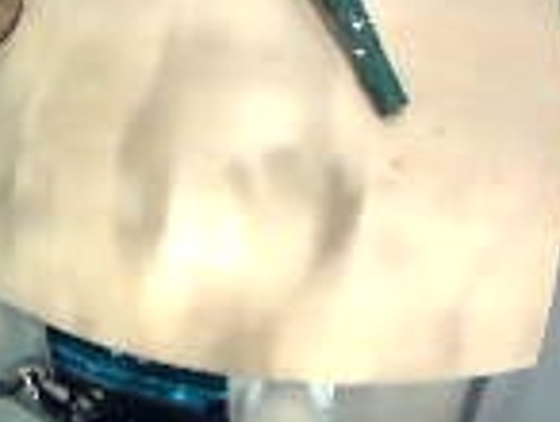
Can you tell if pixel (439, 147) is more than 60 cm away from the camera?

no

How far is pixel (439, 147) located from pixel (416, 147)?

2.8 cm

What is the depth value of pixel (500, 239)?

27.8 cm

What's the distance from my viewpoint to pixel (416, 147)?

28.1 cm

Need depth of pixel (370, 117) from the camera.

28.3 cm

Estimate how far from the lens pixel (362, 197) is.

29.0 cm

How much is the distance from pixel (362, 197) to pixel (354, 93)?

11.2 cm

